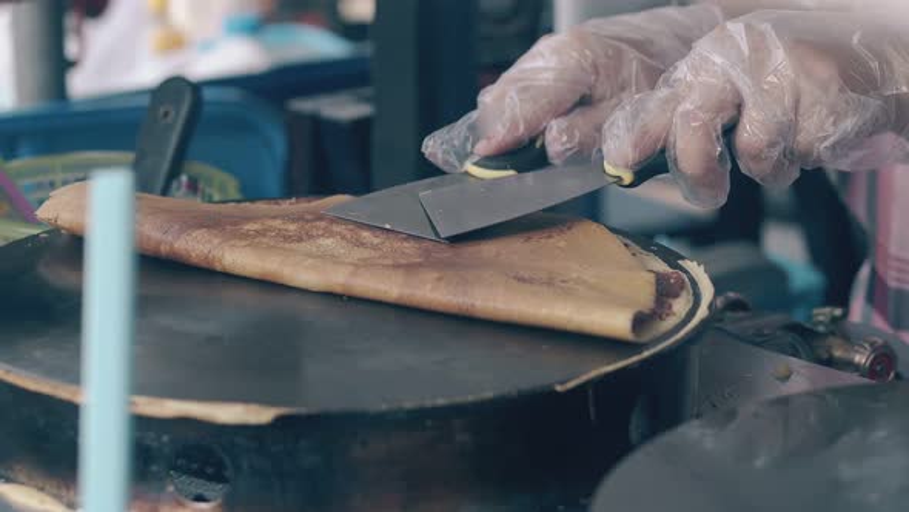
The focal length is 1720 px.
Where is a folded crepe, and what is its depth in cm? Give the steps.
Pixel: (416, 267)
Edges: (37, 212), (689, 299)
Size in the image = √((689 - 37)² + (299 - 212)²) = 658 px
True size ≈ 36.8 cm
Depth = focal length · true size / size in the image = 1720 · 36.8 / 658 = 96.2 cm
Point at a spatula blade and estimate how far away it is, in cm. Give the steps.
Pixel: (506, 198)
Edges: (427, 213), (612, 178)
Size in the image = √((612 - 427)² + (213 - 178)²) = 188 px
True size ≈ 11.1 cm
Depth = focal length · true size / size in the image = 1720 · 11.1 / 188 = 101.6 cm
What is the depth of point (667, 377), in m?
0.885
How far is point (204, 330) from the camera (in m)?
0.900
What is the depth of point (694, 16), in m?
1.219
